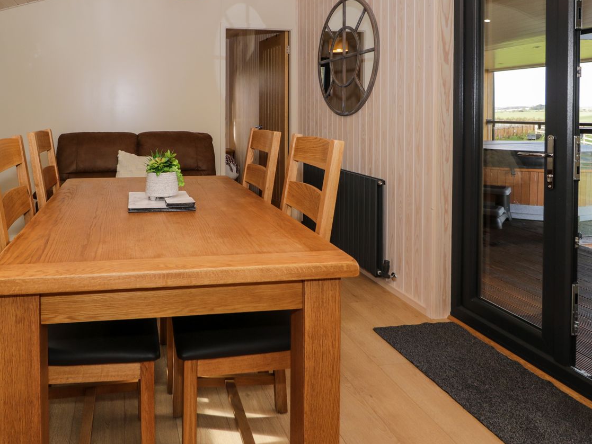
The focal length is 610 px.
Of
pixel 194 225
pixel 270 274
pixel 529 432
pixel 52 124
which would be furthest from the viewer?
pixel 52 124

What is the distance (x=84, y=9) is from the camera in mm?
5479

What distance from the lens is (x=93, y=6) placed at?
5485mm

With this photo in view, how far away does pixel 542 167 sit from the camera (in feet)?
8.94

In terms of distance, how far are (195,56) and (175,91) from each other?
38 cm

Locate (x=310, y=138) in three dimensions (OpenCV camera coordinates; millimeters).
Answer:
(48, -280, 2022)

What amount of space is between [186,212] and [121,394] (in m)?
0.93

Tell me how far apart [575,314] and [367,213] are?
1.69 metres

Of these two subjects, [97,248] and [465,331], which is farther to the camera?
[465,331]

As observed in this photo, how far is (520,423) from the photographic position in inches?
87.8

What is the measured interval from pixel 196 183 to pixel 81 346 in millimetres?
1358

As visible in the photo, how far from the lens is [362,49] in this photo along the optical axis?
422cm

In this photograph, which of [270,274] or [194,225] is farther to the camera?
[194,225]

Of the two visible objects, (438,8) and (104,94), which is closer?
(438,8)

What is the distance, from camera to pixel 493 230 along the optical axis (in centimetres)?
317

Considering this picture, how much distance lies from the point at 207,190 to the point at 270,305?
1289mm

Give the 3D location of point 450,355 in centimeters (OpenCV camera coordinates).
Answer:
(72, 62, 287)

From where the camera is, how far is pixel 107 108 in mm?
5631

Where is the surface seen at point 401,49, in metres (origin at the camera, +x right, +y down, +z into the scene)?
(0.64, -1.05, 3.65)

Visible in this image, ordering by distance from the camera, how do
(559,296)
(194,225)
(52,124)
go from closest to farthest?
(194,225) < (559,296) < (52,124)

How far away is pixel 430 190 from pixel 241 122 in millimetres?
5067

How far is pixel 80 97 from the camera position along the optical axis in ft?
18.3

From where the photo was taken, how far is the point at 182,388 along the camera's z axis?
2051 mm
